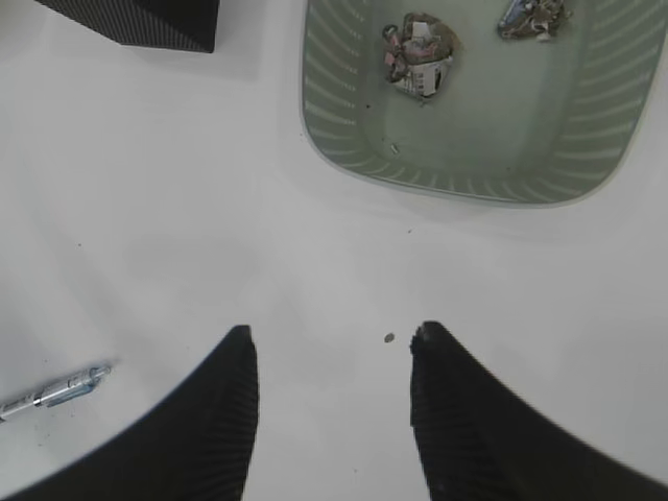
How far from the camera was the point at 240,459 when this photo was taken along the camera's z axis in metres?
0.10

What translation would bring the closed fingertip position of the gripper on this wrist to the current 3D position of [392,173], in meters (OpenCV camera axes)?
(0.034, -0.059, 0.174)

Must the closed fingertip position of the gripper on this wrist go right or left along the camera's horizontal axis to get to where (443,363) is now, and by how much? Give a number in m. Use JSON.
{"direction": "right", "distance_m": 0.021}

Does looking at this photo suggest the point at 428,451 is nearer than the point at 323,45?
Yes

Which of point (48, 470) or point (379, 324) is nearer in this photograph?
point (379, 324)

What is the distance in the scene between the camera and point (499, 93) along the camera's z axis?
1.028ft

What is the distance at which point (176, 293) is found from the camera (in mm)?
362

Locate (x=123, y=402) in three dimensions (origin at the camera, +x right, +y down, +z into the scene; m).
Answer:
(-0.154, 0.124, 0.374)

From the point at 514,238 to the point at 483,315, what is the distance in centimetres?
5.2

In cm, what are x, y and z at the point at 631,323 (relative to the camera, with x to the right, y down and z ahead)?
(17.5, 5.4, 30.6)

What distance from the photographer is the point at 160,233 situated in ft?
1.19

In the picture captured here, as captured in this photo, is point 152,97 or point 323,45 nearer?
point 323,45

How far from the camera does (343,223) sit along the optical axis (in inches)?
13.27

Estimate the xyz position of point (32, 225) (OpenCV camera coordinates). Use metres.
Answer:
(-0.224, -0.004, 0.382)

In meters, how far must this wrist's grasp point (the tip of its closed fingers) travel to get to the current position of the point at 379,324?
0.22

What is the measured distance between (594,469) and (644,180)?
0.28m

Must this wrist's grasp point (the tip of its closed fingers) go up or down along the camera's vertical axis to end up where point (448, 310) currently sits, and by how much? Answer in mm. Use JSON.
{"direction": "down", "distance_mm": 25}

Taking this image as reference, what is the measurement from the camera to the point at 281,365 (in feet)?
1.15

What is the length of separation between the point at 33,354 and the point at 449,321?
306mm

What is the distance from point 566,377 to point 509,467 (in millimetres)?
281

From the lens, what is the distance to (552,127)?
0.31 m

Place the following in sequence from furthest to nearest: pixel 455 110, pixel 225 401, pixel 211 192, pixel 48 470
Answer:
pixel 48 470 > pixel 211 192 > pixel 455 110 > pixel 225 401

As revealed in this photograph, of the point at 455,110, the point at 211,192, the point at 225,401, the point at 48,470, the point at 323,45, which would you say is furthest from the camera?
the point at 48,470

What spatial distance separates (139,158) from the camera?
0.36 m

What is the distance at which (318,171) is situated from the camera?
339 millimetres

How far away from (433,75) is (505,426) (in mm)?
258

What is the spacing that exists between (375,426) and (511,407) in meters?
0.28
